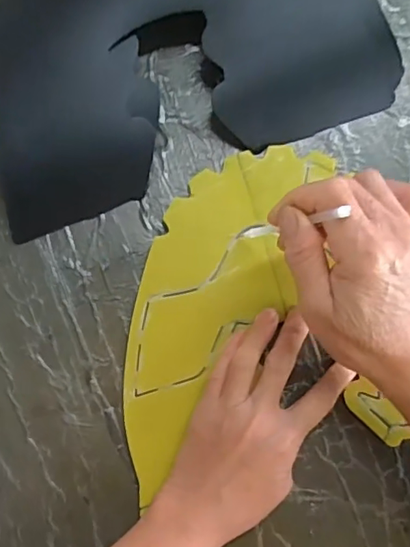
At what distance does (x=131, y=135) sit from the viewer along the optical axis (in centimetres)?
37.7

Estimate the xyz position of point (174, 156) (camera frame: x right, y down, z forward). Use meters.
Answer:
(-0.023, -0.078, 0.389)

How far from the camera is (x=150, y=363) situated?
0.362 m

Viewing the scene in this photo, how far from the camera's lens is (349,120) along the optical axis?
39.5 cm

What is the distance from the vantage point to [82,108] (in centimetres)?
37.3

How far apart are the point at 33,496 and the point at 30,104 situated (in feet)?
0.890

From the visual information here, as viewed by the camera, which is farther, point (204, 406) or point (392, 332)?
point (204, 406)

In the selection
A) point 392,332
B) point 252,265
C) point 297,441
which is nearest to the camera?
point 392,332

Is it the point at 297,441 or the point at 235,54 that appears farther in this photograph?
the point at 235,54

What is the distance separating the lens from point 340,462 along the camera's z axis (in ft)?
1.170

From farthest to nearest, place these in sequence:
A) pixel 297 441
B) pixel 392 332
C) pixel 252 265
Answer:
1. pixel 252 265
2. pixel 297 441
3. pixel 392 332

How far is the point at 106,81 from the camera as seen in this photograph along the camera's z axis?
0.375 metres

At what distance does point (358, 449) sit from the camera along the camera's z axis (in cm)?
35.8

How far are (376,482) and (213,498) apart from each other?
122 mm

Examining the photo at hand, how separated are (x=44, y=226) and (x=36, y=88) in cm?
8.8

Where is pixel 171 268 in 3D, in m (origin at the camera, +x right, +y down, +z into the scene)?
(-0.025, -0.001, 0.374)

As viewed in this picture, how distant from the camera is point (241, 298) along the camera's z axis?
0.371 metres

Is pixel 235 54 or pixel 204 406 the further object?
pixel 235 54

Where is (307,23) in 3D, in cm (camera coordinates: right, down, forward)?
(6.3, -15.4, 38.0)

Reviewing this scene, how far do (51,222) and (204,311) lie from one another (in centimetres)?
12.6

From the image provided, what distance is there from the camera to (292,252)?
0.303 meters

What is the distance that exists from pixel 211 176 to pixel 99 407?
18.0cm

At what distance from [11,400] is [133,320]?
106 mm
